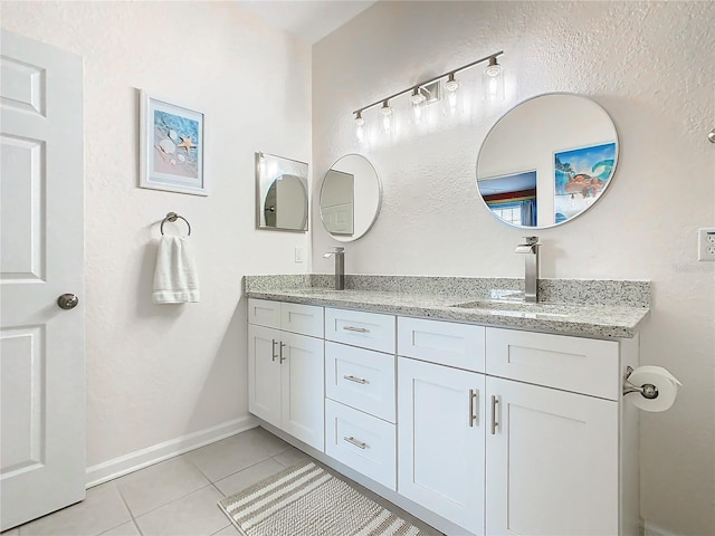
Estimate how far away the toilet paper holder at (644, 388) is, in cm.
105.8
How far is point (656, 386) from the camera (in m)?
1.037
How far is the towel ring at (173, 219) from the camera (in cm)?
192.8
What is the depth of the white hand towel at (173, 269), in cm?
188.6
